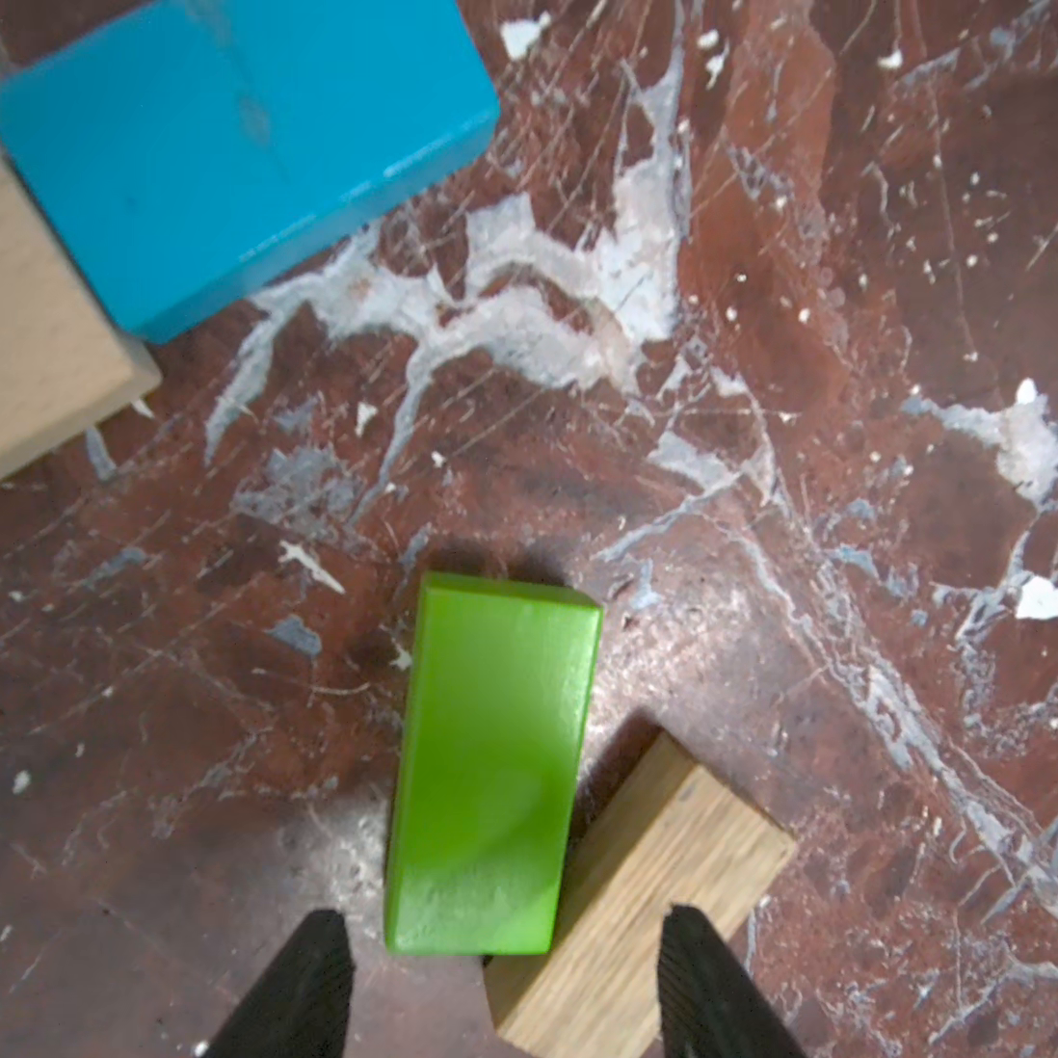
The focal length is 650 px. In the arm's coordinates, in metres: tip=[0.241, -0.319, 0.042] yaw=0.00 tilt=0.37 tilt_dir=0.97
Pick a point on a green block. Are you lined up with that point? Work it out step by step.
Green block: at (489, 760)
Where the gripper would land: (483, 873)
Error right in the image ~ 0.001 m
Error up in the image ~ 0.019 m
Image right, in the arm's axes = (cos(yaw), sin(yaw)) = (cos(0.00), sin(0.00)) = (1.000, 0.000)
Image up, in the arm's axes = (-sin(yaw), cos(yaw)) = (0.000, 1.000)
Move = error right * image right + error up * image up = 0.001 * (1.000, 0.000) + 0.019 * (0.000, 1.000) = (0.001, 0.019) m
New position = tip + move = (0.241, -0.319) + (0.001, 0.019) = (0.242, -0.300) m
Length of the move = sqrt(0.001**2 + 0.019**2) = 0.019 m
Lined up (within 0.02 m)? 0.019 < 0.02, so yes
